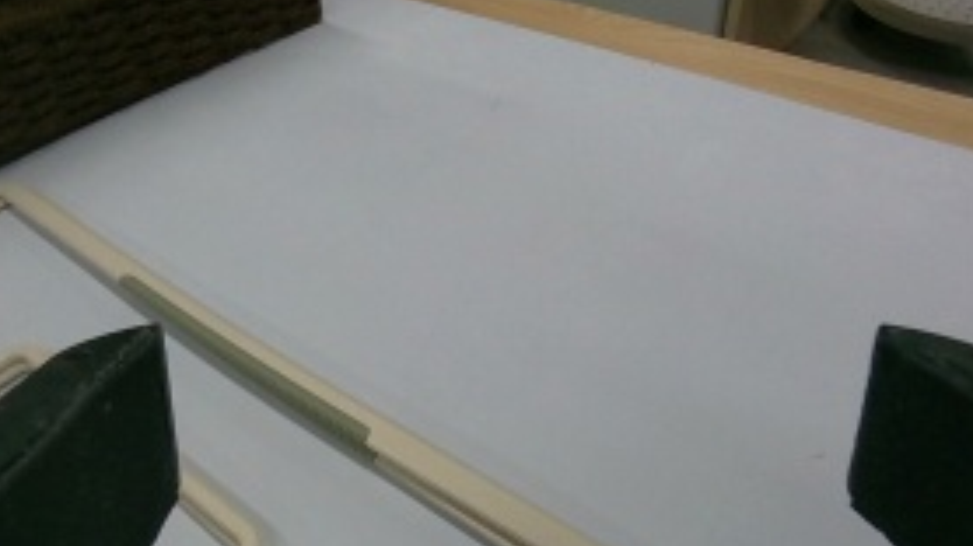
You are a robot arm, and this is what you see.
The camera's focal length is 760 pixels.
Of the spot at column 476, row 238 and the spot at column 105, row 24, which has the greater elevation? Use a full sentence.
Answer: The one that's higher is the spot at column 105, row 24.
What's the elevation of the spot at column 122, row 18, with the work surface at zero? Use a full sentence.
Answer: Measured up from the work surface, the spot at column 122, row 18 is at 2.1 in.
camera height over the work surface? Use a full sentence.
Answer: The lens's height over the work surface is 8.5 in.
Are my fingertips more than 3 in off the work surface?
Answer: yes
